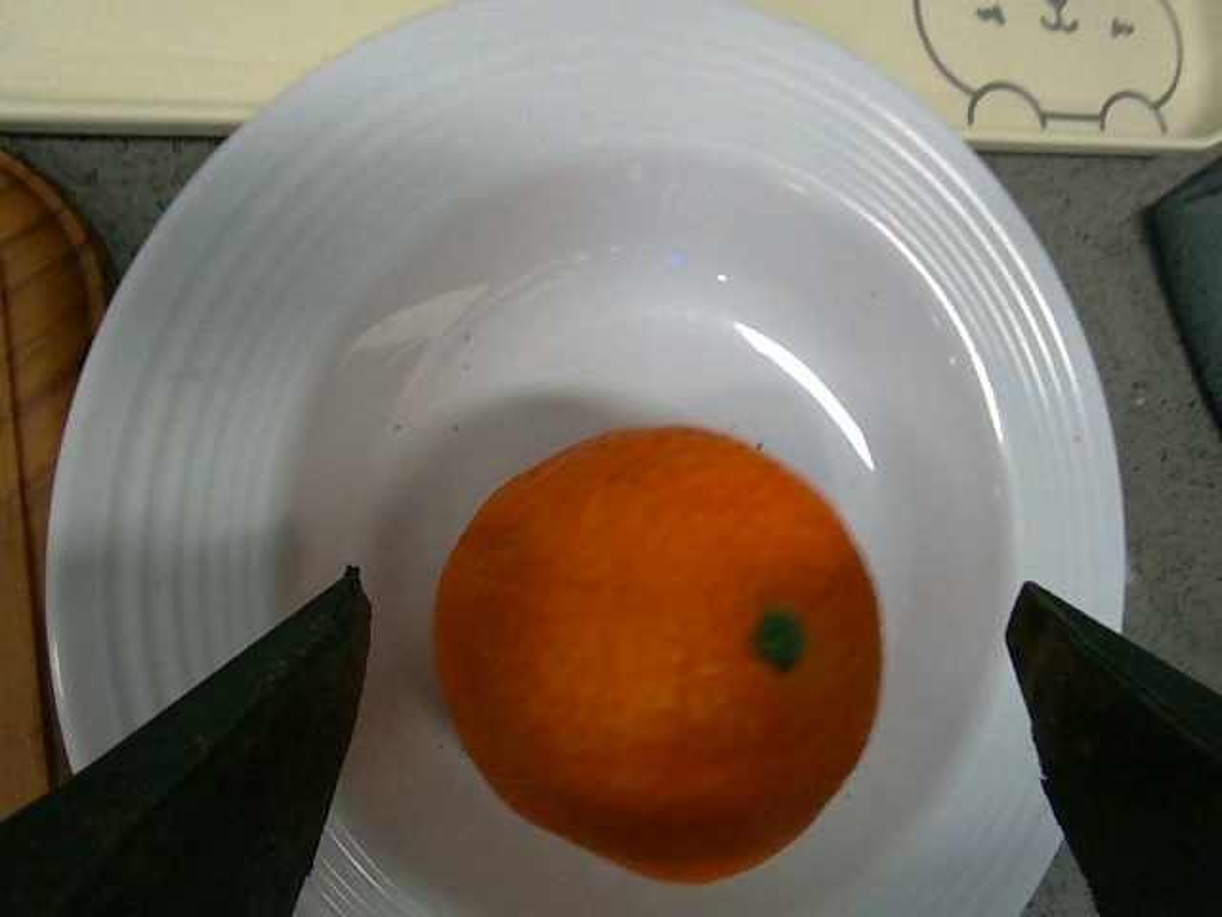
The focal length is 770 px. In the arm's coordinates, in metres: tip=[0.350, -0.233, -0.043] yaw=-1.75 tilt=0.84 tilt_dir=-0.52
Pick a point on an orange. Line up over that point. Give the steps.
Orange: at (659, 640)
Going straight down, the gripper lands at: (687, 607)
Error right in the picture ~ -0.006 m
Error up in the picture ~ -0.004 m
Picture right, in the arm's axes = (cos(yaw), sin(yaw)) = (cos(-1.75), sin(-1.75)) = (-0.178, -0.984)
Picture up, in the arm's axes = (-sin(yaw), cos(yaw)) = (0.984, -0.178)
Move = error right * picture right + error up * picture up = -0.006 * (-0.178, -0.984) + (-0.004) * (0.984, -0.178) = (-0.003, 0.007) m
New position = tip + move = (0.350, -0.233) + (-0.003, 0.007) = (0.347, -0.226) m
Distance to move = sqrt((-0.003)**2 + 0.007**2) = 0.008 m
Lined up before moving (within 0.02 m)? 0.008 < 0.02, so yes
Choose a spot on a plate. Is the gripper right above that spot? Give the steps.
Plate: at (527, 228)
Going straight down, the gripper lands at: (687, 607)
Error right in the picture ~ -0.016 m
Error up in the picture ~ 0.074 m
Picture right, in the arm's axes = (cos(yaw), sin(yaw)) = (cos(-1.75), sin(-1.75)) = (-0.178, -0.984)
Picture up, in the arm's axes = (-sin(yaw), cos(yaw)) = (0.984, -0.178)
Move = error right * picture right + error up * picture up = -0.016 * (-0.178, -0.984) + 0.074 * (0.984, -0.178) = (0.076, 0.003) m
New position = tip + move = (0.350, -0.233) + (0.076, 0.003) = (0.426, -0.230) m
Distance to move = sqrt(0.076**2 + 0.003**2) = 0.076 m
Lined up (within 0.02 m)? 0.076 >= 0.02, so no
